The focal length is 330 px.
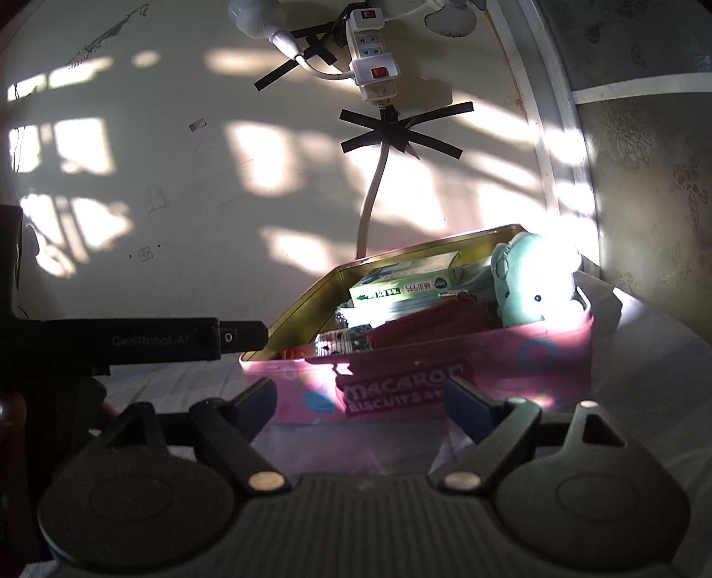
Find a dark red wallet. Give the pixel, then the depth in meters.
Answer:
[427,324], 0.258 meters

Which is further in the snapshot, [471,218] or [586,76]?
[471,218]

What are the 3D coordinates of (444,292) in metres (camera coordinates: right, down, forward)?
(0.084, -0.015, 0.339)

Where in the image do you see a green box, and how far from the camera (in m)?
(409, 283), 0.361 m

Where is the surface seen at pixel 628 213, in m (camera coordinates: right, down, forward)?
(0.406, -0.144, 0.376)

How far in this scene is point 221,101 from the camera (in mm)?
442

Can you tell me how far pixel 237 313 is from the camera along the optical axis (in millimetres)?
585

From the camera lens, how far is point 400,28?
0.410 m

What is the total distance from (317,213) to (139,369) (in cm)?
50.2

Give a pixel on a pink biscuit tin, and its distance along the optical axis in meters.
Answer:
(533, 355), 0.200 meters

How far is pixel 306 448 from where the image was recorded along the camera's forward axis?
0.260m

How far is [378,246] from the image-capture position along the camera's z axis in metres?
0.554

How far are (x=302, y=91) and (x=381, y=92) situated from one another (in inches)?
5.14

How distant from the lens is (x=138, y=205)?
49.4cm

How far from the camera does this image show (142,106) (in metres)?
0.423

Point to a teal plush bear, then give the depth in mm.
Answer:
(533, 283), 218 mm

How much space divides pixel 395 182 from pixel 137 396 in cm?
57.2

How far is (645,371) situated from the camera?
19.2cm

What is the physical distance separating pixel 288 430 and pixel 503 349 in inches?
7.99

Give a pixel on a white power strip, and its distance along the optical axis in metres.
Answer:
(374, 66), 0.384 metres

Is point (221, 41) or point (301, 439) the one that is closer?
point (301, 439)

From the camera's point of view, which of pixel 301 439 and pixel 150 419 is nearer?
pixel 150 419
